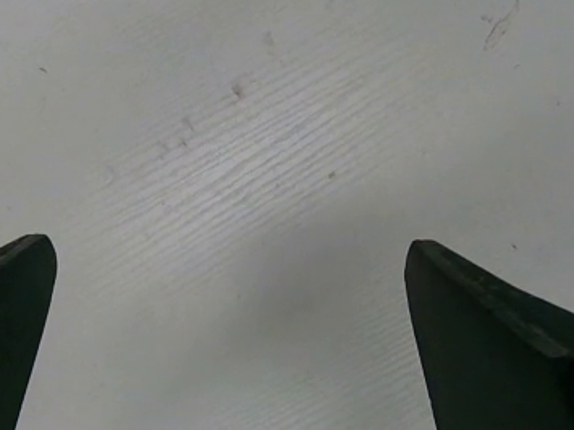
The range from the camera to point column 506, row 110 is 12 in.
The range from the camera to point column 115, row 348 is 13 in.
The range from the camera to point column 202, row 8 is 12 in.
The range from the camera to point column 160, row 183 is 12 in.
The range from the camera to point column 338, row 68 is 12 in.
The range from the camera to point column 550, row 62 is 12 in.
